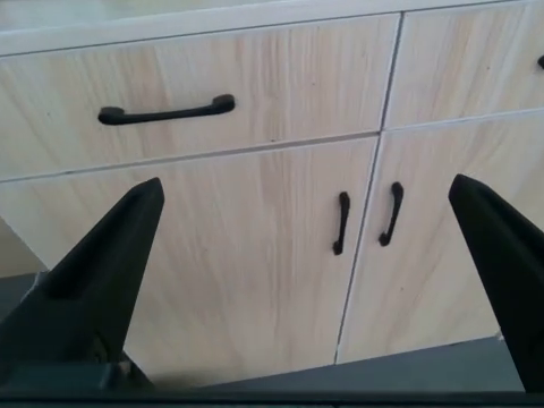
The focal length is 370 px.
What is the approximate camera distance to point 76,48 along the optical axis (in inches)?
12.66

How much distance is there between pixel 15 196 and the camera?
1.453ft

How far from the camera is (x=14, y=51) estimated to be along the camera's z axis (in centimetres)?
31.5

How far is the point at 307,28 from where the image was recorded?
339 millimetres

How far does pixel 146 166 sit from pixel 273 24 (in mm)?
215

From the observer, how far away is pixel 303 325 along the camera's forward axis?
89.8 centimetres

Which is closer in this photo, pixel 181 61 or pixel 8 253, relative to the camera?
pixel 181 61

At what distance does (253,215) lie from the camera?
1.773 ft

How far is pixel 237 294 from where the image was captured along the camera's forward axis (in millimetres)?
730

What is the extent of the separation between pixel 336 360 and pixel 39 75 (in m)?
1.037

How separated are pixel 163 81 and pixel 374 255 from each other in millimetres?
496

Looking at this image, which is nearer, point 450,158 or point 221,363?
point 450,158

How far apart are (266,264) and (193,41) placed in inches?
16.49

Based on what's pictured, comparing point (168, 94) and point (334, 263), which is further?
point (334, 263)

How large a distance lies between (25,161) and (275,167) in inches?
10.98

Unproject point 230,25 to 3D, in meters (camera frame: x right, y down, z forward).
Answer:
(-0.036, -0.158, 0.327)

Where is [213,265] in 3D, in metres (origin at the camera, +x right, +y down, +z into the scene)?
(-0.099, 0.106, 0.635)

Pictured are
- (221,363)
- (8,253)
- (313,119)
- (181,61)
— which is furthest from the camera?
(8,253)

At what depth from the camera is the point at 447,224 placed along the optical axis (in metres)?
0.641

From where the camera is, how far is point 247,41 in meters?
0.339

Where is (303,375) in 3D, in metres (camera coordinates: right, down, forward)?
(0.090, 0.493, 1.052)

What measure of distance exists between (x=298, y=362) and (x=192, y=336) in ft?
1.321

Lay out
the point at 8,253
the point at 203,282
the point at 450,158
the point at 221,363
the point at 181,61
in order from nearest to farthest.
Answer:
the point at 181,61
the point at 450,158
the point at 203,282
the point at 221,363
the point at 8,253
